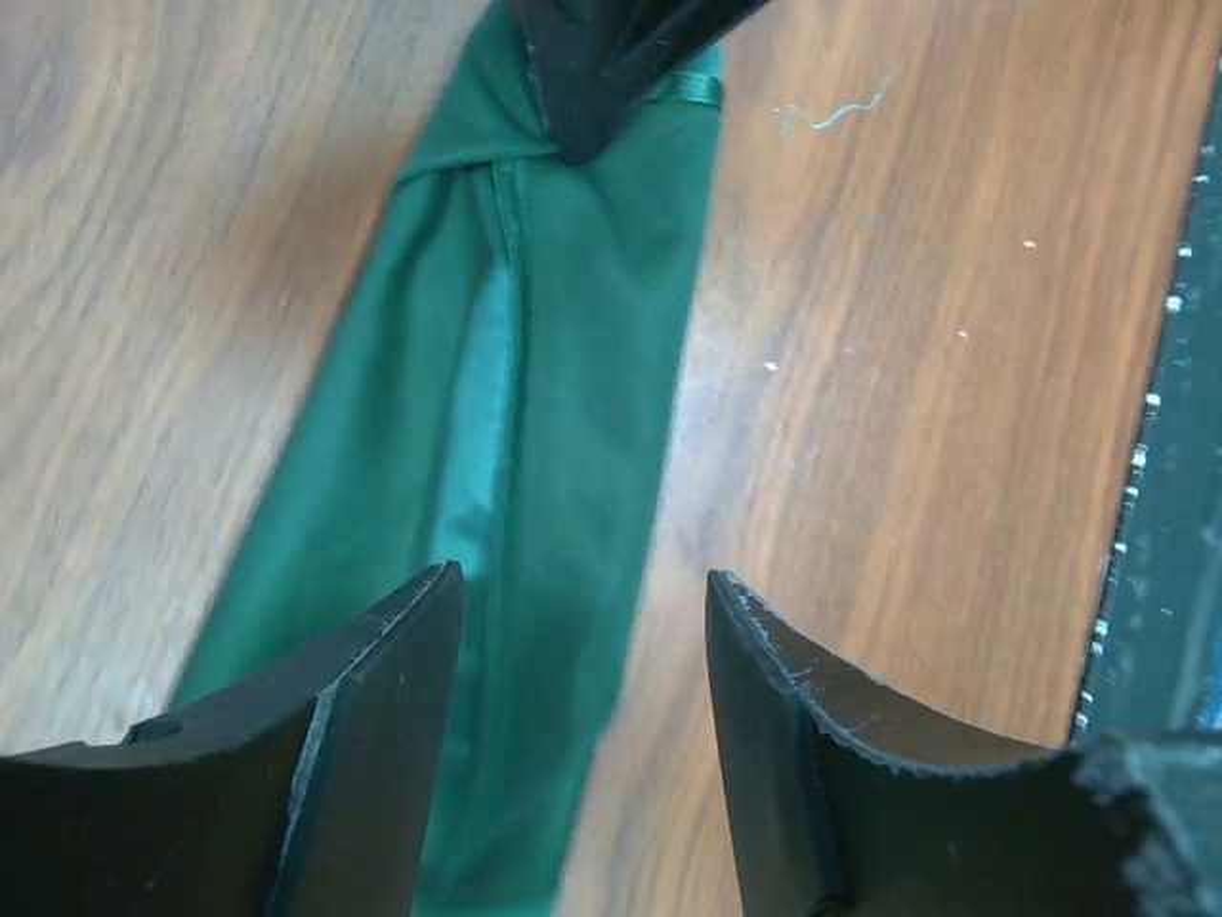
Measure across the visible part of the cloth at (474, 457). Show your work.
Physical span ~ 10.1 cm
Opposite edges: (303, 403), (653, 514)
Span in pixels = sqrt((653 - 303)**2 + (514 - 403)**2) = 367 px
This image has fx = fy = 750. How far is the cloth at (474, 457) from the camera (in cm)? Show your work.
Depth = focal length * physical span / span in pixels = 750 * 10.1 / 367 = 20.6 cm
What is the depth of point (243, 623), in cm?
18.6
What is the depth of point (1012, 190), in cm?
27.6
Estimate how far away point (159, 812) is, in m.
0.050
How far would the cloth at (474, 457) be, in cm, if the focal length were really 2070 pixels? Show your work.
Depth = focal length * physical span / span in pixels = 2070 * 10.1 / 367 = 57.0 cm
